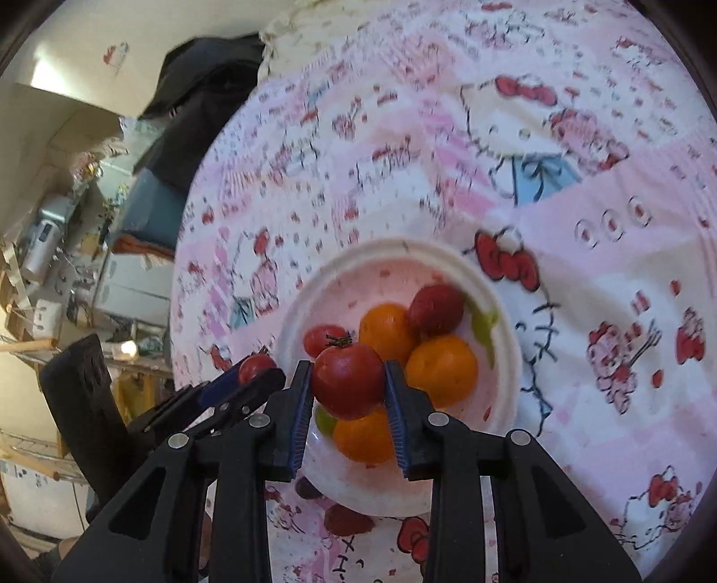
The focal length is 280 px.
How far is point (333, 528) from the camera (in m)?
0.160
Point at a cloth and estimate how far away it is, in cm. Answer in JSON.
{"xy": [546, 128], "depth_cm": 12.8}
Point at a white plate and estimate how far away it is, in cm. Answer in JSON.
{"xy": [384, 270], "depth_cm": 20.5}
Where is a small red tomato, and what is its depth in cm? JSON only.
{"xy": [314, 339], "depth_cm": 21.6}
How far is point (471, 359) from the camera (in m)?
0.139
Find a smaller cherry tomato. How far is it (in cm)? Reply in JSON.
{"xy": [255, 365], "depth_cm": 18.8}
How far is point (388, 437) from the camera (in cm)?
15.6
